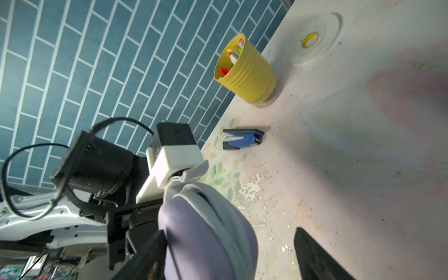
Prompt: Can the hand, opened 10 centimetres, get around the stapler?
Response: Yep

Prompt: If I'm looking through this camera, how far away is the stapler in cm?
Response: 45.2 centimetres

